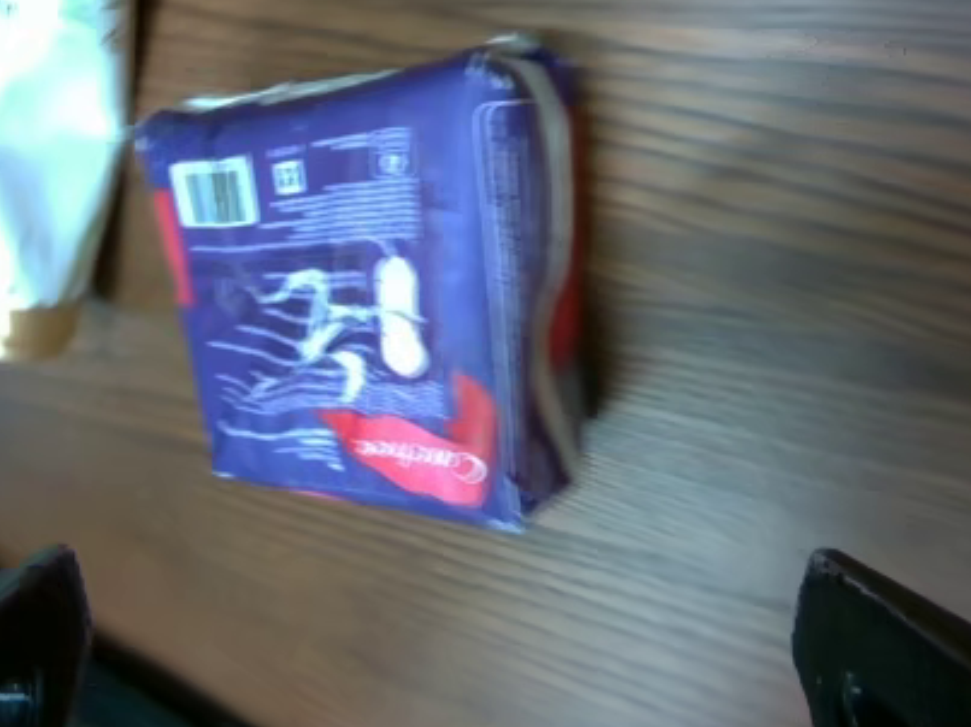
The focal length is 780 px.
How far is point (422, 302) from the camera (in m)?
0.195
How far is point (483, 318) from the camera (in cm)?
19.0
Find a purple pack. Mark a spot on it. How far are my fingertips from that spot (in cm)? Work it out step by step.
Where the fingertips would meet: at (434, 591), depth ≈ 9.5 cm
Purple pack: at (365, 203), depth ≈ 19.5 cm
Forward = object depth - fingertip depth = 19.5 - 9.5 = 10.0 cm
Right of the fingertips ≈ -1.8 cm
Down from the fingertips ≈ -6.0 cm
Distance = sqrt(forward^2 + right^2 + down^2) = sqrt(10.0^2 + (-1.8)^2 + (-6.0)^2) = 11.8 cm
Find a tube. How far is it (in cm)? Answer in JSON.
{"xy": [39, 104], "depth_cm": 28.2}
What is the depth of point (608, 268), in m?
0.233
